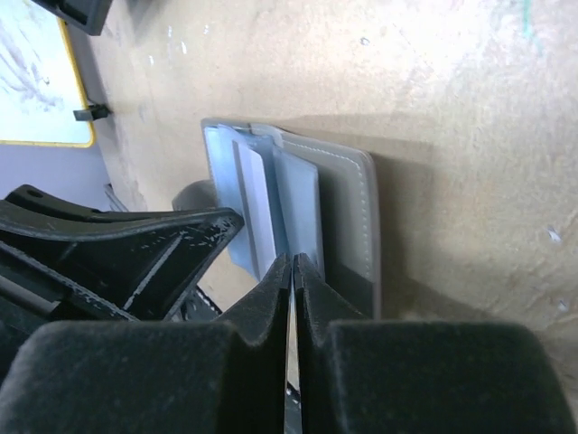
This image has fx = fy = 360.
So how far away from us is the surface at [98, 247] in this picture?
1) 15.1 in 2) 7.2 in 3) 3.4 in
2) 7.2 in
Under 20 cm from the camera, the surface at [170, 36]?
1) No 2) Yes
1) No
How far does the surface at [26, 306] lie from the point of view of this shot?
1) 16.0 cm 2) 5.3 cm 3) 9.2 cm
1) 16.0 cm
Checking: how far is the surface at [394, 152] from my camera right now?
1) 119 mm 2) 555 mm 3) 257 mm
1) 119 mm
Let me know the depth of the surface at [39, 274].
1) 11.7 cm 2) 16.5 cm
2) 16.5 cm
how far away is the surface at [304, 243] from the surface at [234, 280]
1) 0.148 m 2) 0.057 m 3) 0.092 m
1) 0.148 m
